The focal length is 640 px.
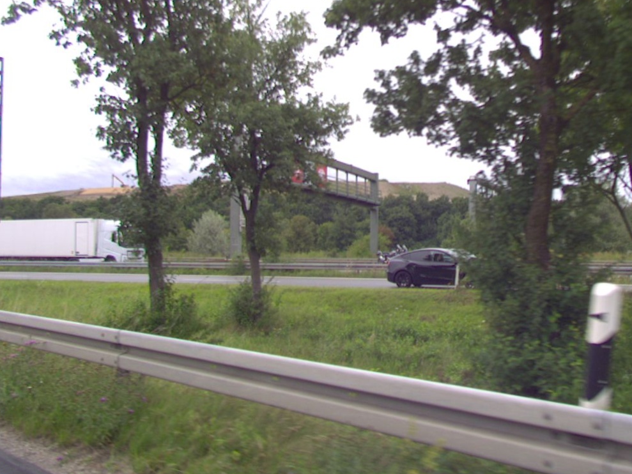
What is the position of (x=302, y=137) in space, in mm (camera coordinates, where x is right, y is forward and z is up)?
(-343, 18559, 2799)

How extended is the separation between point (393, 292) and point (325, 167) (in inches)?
202

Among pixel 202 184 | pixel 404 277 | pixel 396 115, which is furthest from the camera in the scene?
pixel 404 277

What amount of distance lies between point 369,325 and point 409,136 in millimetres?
12183

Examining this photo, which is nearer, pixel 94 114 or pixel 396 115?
pixel 396 115

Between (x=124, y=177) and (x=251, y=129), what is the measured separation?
20.1ft

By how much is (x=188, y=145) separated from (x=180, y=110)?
5088mm

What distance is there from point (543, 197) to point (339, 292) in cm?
1775

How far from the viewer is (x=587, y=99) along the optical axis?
6.16 metres

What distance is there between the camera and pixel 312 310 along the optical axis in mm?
22078

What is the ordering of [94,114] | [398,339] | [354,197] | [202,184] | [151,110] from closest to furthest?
[151,110], [94,114], [398,339], [202,184], [354,197]

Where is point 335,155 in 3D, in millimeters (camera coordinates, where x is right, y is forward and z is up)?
(679, 21173, 2626)

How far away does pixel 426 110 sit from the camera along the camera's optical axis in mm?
6522

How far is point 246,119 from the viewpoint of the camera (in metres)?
16.5

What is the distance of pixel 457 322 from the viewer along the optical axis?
19347 mm

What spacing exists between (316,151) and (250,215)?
141 inches

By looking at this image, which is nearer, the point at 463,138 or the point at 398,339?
the point at 463,138

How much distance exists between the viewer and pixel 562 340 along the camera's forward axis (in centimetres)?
1632

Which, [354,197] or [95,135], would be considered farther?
[354,197]

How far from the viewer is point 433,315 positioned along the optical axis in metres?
20.3

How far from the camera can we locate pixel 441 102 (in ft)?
23.3

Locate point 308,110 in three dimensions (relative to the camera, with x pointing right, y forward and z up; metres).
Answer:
(-0.18, 19.01, 3.65)

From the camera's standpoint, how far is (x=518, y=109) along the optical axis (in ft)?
19.6
